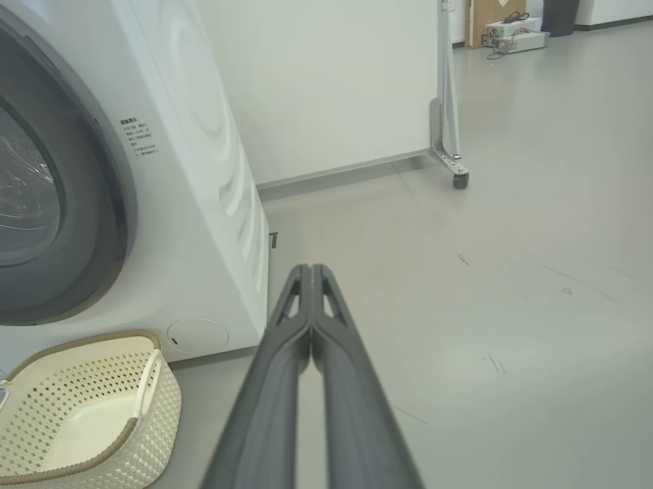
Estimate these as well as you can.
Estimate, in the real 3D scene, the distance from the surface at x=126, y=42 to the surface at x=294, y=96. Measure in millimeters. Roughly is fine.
671 millimeters
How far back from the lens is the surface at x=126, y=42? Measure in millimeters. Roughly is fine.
334 millimeters
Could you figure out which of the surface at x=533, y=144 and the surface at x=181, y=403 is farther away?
the surface at x=533, y=144
